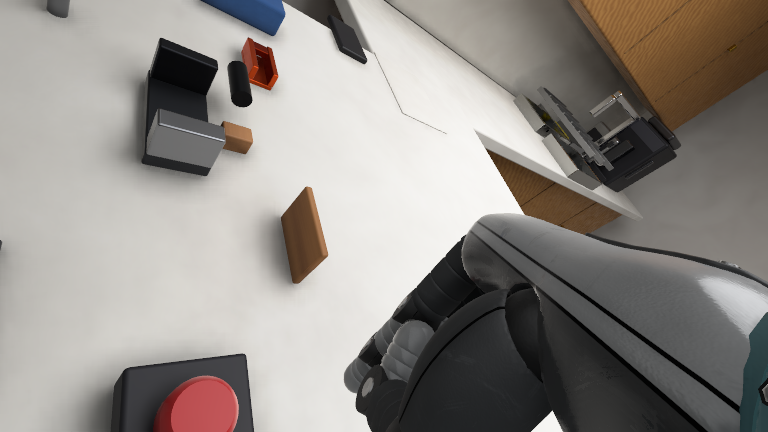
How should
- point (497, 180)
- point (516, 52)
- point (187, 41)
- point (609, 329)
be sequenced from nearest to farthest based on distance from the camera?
point (609, 329) < point (187, 41) < point (497, 180) < point (516, 52)

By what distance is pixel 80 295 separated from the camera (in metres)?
0.297

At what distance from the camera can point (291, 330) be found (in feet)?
1.308

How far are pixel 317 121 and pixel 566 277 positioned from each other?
2.151 ft

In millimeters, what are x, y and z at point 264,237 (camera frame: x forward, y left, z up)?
(448, 150, -27)

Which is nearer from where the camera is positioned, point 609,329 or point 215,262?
point 609,329

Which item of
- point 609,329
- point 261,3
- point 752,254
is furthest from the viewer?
point 752,254

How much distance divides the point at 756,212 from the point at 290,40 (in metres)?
3.675

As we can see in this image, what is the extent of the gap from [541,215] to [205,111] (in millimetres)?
2507

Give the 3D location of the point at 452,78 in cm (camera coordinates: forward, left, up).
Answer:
(156.6, -30.1, 60.5)

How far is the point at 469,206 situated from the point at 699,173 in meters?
3.284

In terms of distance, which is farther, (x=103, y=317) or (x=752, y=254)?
(x=752, y=254)

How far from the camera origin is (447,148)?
103.4 centimetres

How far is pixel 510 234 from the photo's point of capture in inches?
4.14

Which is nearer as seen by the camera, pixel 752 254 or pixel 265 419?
pixel 265 419

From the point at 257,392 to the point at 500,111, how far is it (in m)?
1.781

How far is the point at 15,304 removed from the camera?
269 millimetres

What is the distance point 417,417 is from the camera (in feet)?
0.281

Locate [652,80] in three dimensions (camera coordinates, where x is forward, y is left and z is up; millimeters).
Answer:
(2183, -1647, 831)

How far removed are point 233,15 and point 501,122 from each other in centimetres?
130.3

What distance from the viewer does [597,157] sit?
2009 mm

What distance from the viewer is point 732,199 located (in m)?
2.861

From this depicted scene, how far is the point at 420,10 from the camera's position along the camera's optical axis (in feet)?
5.542
